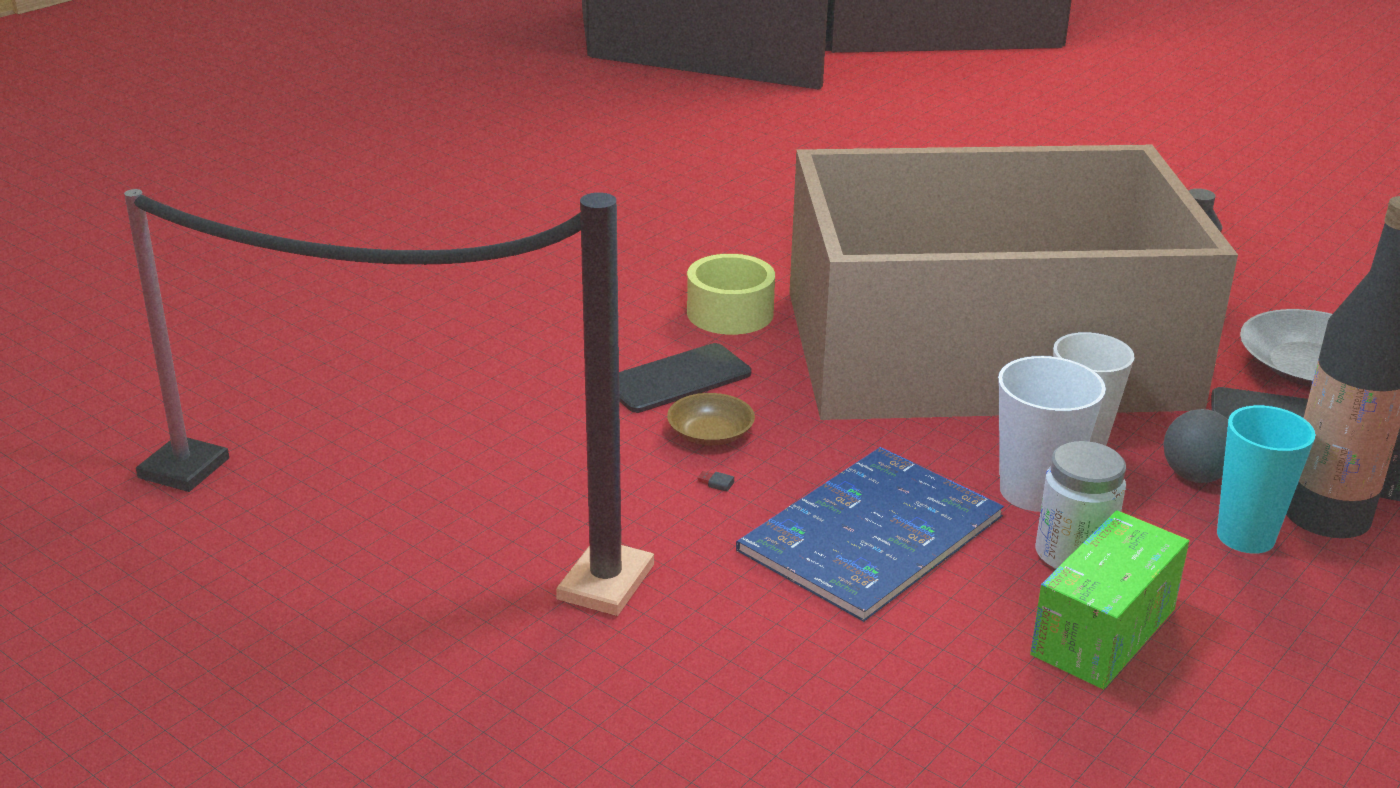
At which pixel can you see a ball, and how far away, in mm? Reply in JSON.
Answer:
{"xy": [1197, 445], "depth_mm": 1437}

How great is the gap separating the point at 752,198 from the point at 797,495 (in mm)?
634

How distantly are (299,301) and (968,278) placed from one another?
728mm

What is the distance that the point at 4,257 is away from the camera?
1.826 metres

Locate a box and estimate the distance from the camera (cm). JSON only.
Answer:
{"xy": [1108, 598], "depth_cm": 121.7}

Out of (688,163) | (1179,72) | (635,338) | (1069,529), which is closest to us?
(1069,529)

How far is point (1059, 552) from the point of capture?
4.415ft

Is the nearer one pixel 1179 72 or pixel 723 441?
pixel 723 441

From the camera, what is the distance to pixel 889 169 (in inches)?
66.73

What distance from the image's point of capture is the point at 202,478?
1452mm

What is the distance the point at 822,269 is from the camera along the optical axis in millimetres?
1521

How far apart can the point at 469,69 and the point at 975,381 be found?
1.110 meters

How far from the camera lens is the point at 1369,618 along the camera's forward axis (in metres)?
1.314

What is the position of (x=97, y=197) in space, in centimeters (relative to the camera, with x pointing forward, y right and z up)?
(196.6, -73.3, 23.9)

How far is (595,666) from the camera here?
125.1 cm

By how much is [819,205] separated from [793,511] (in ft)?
1.086

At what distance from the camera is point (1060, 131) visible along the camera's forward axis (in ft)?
7.180

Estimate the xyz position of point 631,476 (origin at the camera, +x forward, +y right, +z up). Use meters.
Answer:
(1.472, -0.062, -0.075)

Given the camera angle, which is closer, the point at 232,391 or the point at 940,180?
the point at 232,391
